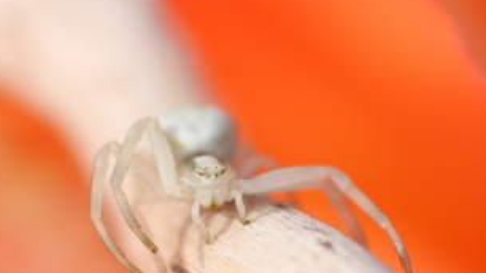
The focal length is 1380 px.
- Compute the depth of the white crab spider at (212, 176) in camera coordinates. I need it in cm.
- The depth is 7.9 cm.
